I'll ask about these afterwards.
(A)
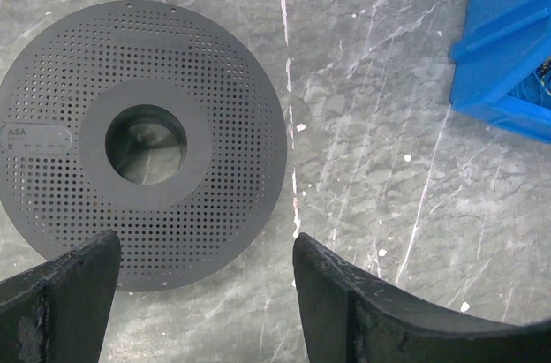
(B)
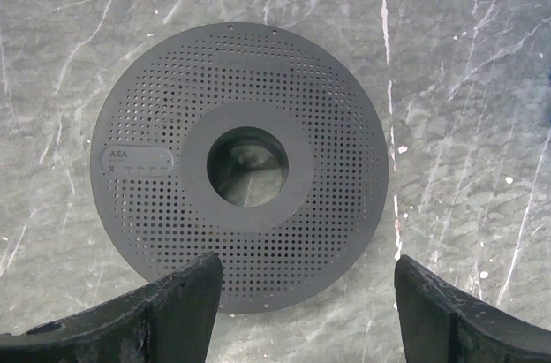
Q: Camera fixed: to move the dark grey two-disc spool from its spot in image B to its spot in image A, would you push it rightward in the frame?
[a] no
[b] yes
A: a
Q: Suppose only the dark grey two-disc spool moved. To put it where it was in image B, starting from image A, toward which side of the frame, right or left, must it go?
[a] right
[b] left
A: a
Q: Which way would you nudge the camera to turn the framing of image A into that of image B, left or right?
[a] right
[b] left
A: b
